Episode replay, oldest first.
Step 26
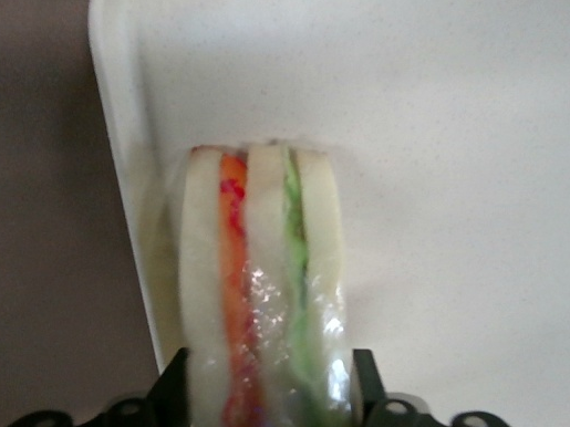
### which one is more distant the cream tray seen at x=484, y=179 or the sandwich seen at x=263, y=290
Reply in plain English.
Of the cream tray seen at x=484, y=179 and the sandwich seen at x=263, y=290, the more distant from the viewpoint is the cream tray.

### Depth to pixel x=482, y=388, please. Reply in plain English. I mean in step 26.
Measured from the camera, pixel x=482, y=388 is 21.1 cm away.

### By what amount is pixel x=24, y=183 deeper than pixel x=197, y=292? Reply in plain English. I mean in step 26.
Pixel x=24, y=183 is farther from the camera than pixel x=197, y=292 by 3.2 cm.

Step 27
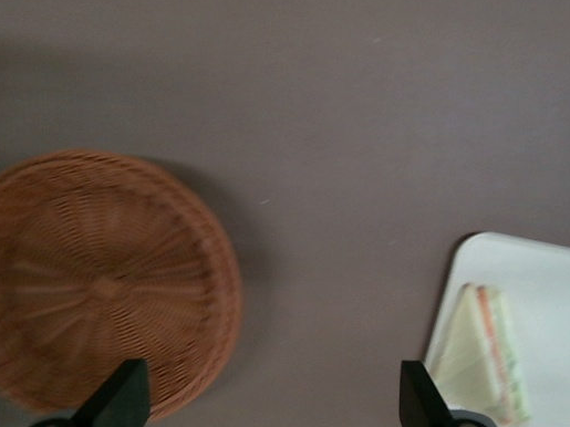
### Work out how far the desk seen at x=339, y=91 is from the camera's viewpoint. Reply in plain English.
In this image, the depth of the desk seen at x=339, y=91 is roughly 45.4 cm.

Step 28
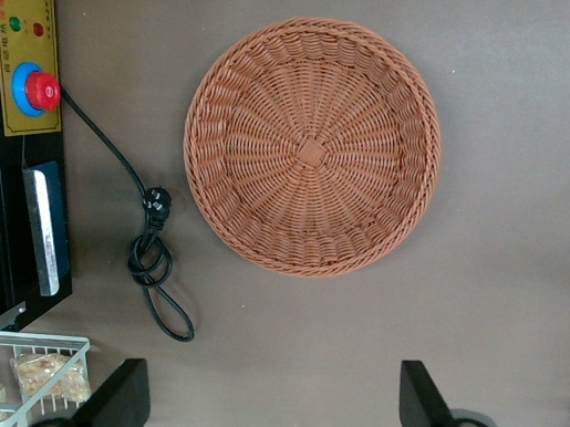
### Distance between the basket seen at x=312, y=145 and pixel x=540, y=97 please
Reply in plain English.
The vector from the basket seen at x=312, y=145 to pixel x=540, y=97 has a length of 27.6 cm.

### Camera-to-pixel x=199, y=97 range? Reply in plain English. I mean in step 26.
Looking through the camera, pixel x=199, y=97 is about 14.0 cm away.

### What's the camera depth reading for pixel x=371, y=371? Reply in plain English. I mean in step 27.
From where the picture was taken, pixel x=371, y=371 is about 50.5 cm away.

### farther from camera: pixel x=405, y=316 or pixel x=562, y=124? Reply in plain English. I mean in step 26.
Measured from the camera, the farther of pixel x=405, y=316 and pixel x=562, y=124 is pixel x=405, y=316.

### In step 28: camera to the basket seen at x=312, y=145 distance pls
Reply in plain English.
The range from the camera to the basket seen at x=312, y=145 is 52.8 cm.

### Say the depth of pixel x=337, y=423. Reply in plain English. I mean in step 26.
Pixel x=337, y=423 has a depth from the camera of 11.5 cm.

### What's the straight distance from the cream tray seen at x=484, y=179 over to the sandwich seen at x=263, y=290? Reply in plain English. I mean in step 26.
A straight line from the cream tray seen at x=484, y=179 to the sandwich seen at x=263, y=290 would be 10.1 cm long.

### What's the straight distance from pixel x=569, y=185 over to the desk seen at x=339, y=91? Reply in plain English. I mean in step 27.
Going straight from pixel x=569, y=185 to the desk seen at x=339, y=91 covers 28.3 cm.

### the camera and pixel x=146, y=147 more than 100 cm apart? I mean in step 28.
No.

